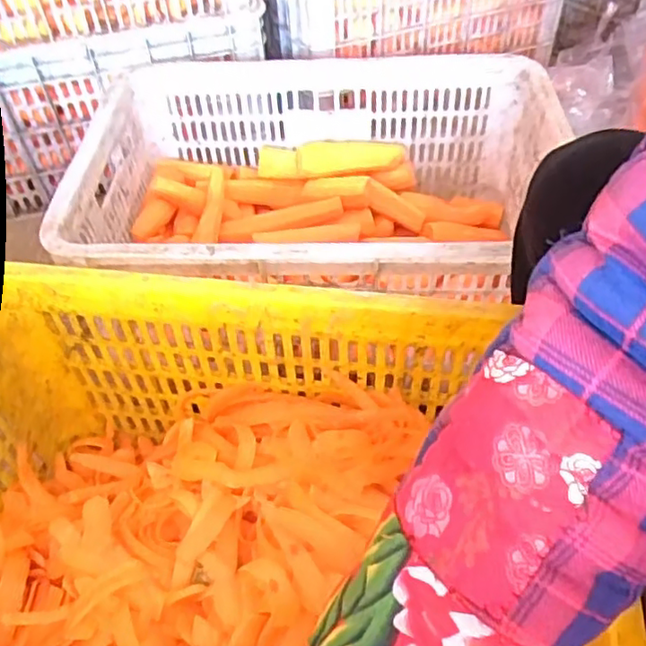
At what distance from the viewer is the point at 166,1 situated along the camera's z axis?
0.877 metres

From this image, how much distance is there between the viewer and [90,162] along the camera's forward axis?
0.684 metres

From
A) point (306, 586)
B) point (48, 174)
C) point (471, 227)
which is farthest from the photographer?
point (48, 174)

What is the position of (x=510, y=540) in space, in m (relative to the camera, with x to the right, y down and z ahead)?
(0.066, 0.077, 0.224)

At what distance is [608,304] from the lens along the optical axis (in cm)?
22.4

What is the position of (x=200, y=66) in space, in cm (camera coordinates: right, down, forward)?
(-15.5, -32.4, 80.4)

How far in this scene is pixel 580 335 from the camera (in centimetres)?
22.9

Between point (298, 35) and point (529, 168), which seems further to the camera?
point (298, 35)

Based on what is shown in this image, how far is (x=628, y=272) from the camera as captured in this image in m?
0.222

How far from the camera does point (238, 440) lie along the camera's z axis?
1.790ft

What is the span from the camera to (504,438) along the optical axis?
232mm

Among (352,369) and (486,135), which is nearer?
(352,369)

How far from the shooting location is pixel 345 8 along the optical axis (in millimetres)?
989

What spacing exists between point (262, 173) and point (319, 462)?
49.8 cm

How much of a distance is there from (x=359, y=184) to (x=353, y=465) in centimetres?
42.8

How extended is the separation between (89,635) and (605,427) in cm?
39.5

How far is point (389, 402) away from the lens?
1.871ft

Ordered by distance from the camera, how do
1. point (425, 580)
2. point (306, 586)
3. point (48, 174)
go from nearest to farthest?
point (425, 580)
point (306, 586)
point (48, 174)

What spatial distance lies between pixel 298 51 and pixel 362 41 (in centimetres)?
10.8

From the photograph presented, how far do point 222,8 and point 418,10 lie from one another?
1.112 feet

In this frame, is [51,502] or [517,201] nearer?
[51,502]

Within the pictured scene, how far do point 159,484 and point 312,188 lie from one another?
45.5 cm

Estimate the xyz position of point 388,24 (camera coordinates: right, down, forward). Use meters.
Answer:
(0.107, -0.493, 1.049)
